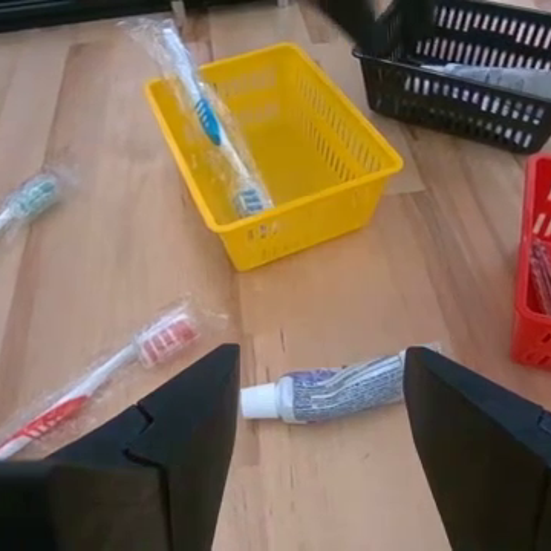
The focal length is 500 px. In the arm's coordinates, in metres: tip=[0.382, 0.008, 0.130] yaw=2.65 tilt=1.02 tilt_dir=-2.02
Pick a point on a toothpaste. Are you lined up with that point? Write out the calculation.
Toothpaste: pixel (322, 395)
Going straight down, the gripper lands at: (329, 517)
Gap right in the picture ≈ -0.002 m
Gap up in the picture ≈ 0.050 m
Picture right, in the arm's axes = (cos(yaw), sin(yaw)) = (cos(2.65), sin(2.65)) = (-0.882, 0.472)
Picture up, in the arm's axes = (-sin(yaw), cos(yaw)) = (-0.472, -0.882)
Move = gap right · picture right + gap up · picture up = -0.002 · (-0.882, 0.472) + 0.050 · (-0.472, -0.882) = (-0.022, -0.045) m
Goal = tip + move = (0.382, 0.008) + (-0.022, -0.045) = (0.360, -0.037) m
Length of the move = √((-0.022)² + (-0.045)²) = 0.050 m
Lined up (within 0.02 m)? 0.050 ≥ 0.02, so no
